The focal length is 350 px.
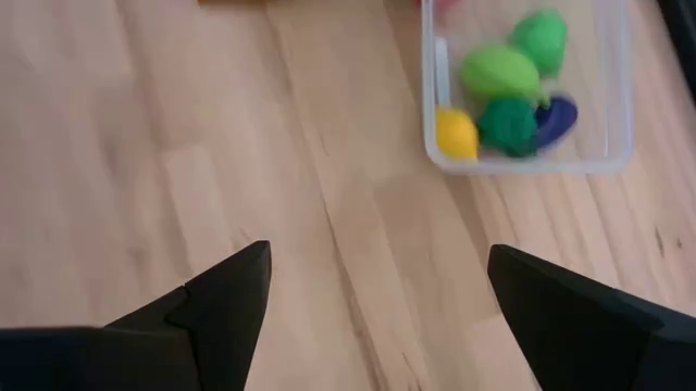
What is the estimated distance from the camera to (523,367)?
1.089 feet

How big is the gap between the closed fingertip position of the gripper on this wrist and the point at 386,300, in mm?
236

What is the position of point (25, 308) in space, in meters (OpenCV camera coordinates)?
(-0.289, 0.098, 0.315)

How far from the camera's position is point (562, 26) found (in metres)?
0.317

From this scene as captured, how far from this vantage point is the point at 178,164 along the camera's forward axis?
0.333 metres

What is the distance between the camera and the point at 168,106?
0.337 m

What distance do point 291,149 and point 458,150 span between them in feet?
0.501

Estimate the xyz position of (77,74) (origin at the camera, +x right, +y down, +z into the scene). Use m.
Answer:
(-0.258, -0.121, 0.336)

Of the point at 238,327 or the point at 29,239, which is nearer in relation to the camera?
the point at 238,327

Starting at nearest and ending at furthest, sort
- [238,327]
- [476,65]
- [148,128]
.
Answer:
[238,327] < [476,65] < [148,128]

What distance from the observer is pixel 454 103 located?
350 millimetres

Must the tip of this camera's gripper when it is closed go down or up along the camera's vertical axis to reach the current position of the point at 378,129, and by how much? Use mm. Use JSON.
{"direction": "up", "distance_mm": 87}

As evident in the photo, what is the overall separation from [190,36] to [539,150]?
34.6cm

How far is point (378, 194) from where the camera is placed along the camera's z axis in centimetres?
34.0

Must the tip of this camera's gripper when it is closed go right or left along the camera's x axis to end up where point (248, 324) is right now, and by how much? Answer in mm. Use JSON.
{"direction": "left", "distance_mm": 35}

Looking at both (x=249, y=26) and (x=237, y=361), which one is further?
(x=249, y=26)

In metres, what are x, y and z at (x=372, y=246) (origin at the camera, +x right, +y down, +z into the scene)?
(0.024, 0.043, 0.336)

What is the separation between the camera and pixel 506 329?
0.335m

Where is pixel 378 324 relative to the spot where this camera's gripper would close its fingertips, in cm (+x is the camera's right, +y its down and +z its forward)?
(1.9, 9.7, 22.0)

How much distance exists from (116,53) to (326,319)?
32.5cm

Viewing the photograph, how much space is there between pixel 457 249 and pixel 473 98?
0.146 m

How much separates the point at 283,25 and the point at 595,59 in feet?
1.063

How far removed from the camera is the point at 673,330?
60mm

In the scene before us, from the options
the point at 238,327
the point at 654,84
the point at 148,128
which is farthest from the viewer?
the point at 654,84

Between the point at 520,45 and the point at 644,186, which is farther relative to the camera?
the point at 644,186

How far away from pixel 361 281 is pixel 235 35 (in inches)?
10.60

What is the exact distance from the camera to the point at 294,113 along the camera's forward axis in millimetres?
343
